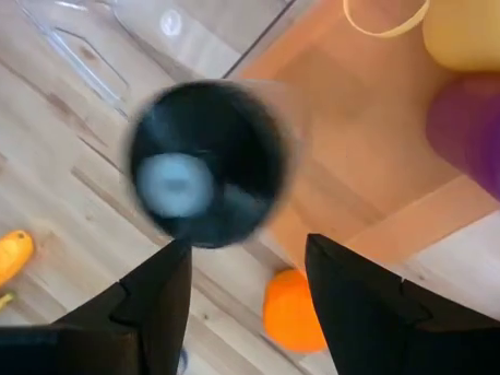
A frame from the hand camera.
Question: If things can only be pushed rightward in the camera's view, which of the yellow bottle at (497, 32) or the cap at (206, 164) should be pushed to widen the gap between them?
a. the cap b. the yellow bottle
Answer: b

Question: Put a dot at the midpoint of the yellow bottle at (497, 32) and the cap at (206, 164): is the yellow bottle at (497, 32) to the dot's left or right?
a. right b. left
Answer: a

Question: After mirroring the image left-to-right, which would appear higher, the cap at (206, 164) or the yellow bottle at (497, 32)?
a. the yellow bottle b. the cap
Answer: a

